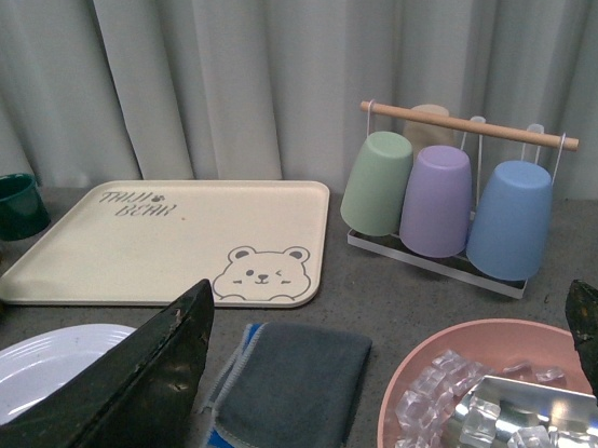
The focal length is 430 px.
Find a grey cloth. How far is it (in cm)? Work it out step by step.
Pixel: (286, 393)
Edge pixels: (221, 376), (356, 402)
Span in pixels = √((356 − 221)² + (402 − 376)²) = 137 px
Physical span ≈ 12.3 cm
Depth = focal length × physical span ÷ span in pixels = 430 × 12.3 ÷ 137 = 38.6 cm
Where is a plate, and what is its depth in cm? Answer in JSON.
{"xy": [39, 364], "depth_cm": 39.0}
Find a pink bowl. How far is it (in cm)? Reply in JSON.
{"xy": [494, 342], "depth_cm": 33.4}
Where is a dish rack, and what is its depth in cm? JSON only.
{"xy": [457, 267], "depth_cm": 50.6}
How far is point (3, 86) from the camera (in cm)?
63.6
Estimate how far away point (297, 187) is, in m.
0.70
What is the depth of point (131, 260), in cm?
55.2
